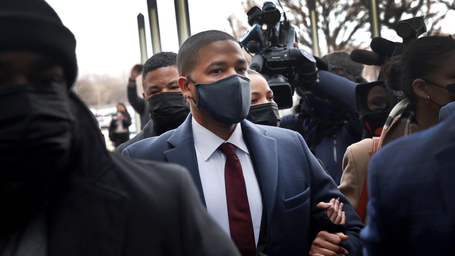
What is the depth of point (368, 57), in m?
3.05
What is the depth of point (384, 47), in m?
3.08
